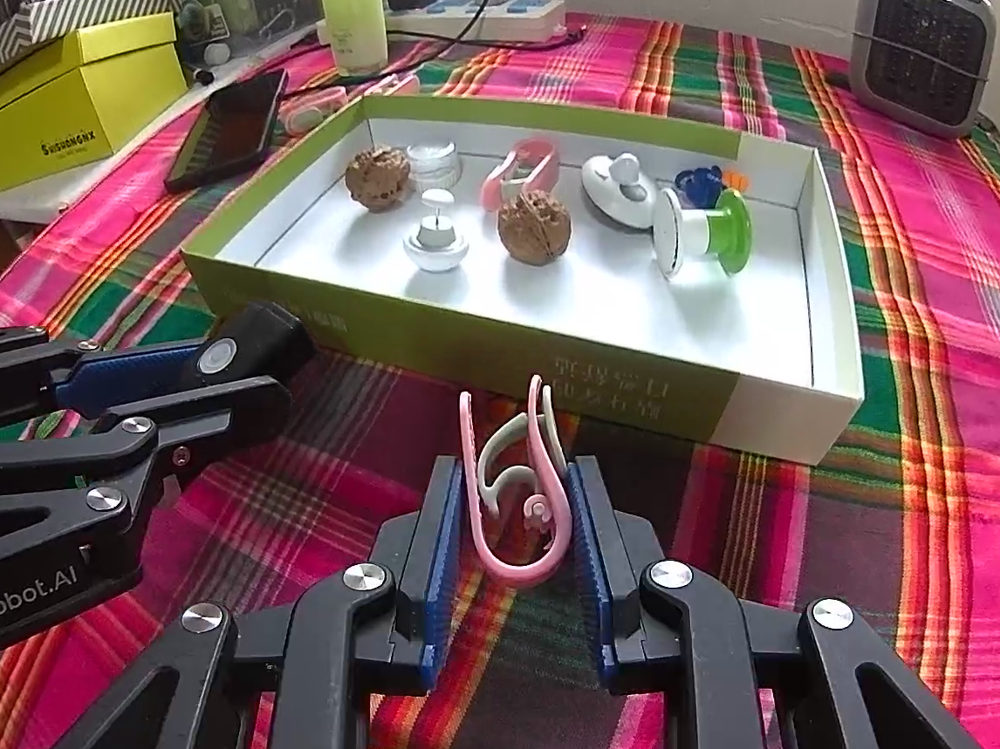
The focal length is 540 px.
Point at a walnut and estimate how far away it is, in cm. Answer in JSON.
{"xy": [535, 224], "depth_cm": 19.9}
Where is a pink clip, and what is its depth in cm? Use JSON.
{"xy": [535, 165], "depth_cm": 24.6}
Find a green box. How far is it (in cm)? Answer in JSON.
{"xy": [791, 342], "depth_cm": 17.9}
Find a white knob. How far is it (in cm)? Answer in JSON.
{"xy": [622, 169], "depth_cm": 21.5}
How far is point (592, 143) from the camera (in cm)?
24.9
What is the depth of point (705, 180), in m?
0.222
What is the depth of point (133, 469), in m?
0.088
